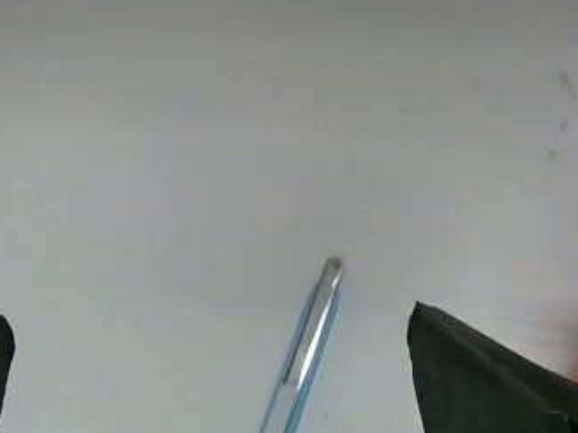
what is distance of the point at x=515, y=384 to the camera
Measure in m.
0.099 m

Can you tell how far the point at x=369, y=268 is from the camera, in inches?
16.4 in

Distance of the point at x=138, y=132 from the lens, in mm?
491 mm

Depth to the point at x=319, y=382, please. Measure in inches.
15.5 in

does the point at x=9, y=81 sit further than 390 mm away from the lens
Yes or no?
yes

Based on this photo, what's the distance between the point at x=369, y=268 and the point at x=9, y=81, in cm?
32.4 cm

